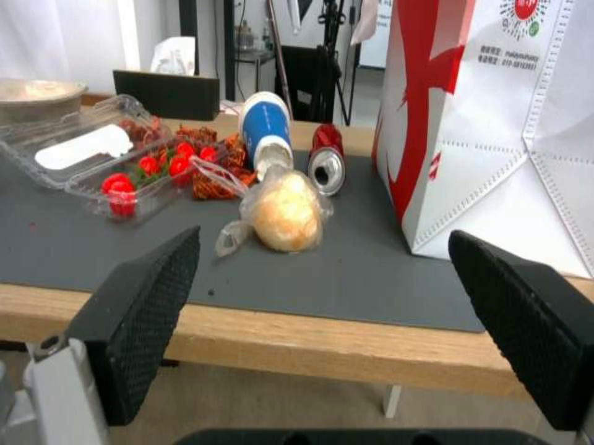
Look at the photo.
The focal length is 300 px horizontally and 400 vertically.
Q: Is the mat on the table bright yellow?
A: No, it is dark grey
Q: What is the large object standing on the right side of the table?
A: A white and red bag
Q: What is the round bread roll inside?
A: A clear plastic bag
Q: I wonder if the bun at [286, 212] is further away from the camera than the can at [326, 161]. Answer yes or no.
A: no
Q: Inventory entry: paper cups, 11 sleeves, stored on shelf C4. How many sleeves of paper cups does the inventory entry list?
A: The entry lists 11 sleeves of paper cups.
